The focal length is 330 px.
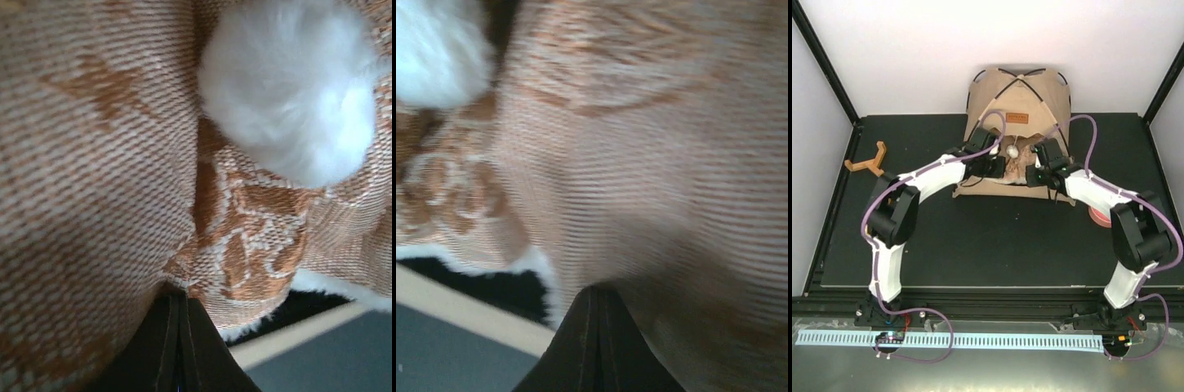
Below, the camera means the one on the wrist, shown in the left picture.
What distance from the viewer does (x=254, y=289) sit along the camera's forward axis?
4.17 inches

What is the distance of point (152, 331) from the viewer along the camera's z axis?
0.232 ft

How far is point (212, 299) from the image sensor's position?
101 millimetres

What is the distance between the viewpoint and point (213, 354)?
62 mm

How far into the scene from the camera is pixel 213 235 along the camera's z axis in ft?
0.311

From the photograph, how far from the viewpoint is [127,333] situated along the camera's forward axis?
6.9cm

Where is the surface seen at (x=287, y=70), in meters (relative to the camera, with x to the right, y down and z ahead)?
(0.019, -0.026, 0.070)

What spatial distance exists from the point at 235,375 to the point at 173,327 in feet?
0.069

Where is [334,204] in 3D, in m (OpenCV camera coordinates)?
(0.046, 0.003, 0.112)

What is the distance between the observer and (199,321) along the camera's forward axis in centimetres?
7.6

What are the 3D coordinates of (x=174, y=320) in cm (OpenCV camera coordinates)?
(-0.5, 2.9, 7.6)

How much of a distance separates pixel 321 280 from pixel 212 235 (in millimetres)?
69

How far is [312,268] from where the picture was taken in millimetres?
135

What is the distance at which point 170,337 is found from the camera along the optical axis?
0.070m
